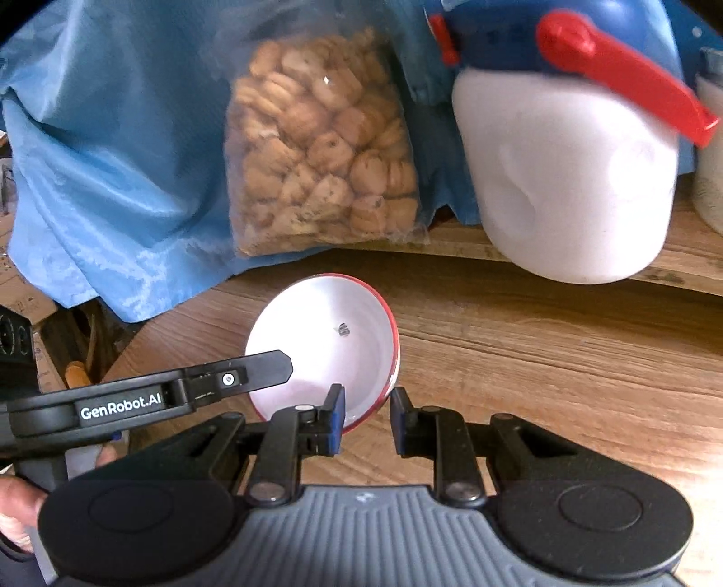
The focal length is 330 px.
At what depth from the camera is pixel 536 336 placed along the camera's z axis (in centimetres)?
20.7

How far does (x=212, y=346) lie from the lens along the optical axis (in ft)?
1.098

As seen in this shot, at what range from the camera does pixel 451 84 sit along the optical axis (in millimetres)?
154

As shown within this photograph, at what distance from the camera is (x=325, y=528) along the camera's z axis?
0.045m

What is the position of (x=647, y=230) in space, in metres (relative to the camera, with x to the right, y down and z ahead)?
(0.122, -0.036, 0.103)

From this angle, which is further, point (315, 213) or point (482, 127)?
point (315, 213)

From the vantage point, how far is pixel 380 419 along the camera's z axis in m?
0.211

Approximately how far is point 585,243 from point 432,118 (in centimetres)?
13.0

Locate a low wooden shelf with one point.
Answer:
(685, 262)

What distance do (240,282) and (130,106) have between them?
0.264 meters

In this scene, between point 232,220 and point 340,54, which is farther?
point 232,220

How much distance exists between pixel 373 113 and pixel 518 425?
7.22 inches

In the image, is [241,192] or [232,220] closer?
[241,192]

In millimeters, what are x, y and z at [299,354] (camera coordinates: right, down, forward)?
(-33, 21, 165)

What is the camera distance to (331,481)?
0.190m

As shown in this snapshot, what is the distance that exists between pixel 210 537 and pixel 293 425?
46 mm

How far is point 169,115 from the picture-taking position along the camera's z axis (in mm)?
260

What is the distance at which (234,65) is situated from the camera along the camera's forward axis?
7.27 inches
